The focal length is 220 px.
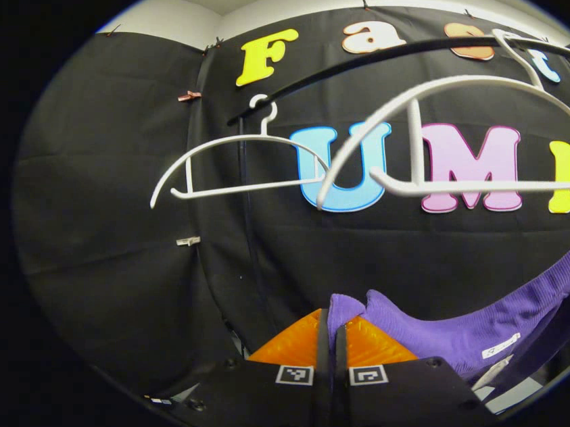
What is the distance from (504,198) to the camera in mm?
365

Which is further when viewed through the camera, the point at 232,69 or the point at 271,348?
the point at 232,69

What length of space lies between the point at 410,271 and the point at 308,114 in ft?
2.199

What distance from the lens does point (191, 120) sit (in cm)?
85.6

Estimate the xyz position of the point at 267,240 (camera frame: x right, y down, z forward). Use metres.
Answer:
(-0.067, 0.110, 0.787)

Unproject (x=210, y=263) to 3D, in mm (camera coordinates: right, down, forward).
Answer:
(-355, 261, 945)

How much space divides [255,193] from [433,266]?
66.2cm

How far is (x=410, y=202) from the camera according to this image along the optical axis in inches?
21.29

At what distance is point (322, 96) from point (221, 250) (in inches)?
31.54

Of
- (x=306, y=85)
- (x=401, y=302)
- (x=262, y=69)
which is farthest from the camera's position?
(x=262, y=69)

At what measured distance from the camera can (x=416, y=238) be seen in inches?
21.35

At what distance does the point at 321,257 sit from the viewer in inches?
27.70

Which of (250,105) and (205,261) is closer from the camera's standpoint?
(250,105)

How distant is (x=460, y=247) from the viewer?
468 mm

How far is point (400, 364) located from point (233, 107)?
3.100 ft

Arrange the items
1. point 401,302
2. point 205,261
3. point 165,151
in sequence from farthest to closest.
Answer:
point 205,261 → point 165,151 → point 401,302

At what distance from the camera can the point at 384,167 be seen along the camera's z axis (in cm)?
55.5

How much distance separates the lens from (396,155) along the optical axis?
0.532m

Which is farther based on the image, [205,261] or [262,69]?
[205,261]

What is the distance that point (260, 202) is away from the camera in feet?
2.514

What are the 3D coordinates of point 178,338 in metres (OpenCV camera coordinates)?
(-0.535, 0.639, 0.755)

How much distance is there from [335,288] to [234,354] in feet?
2.695

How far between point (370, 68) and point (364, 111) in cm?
19.8
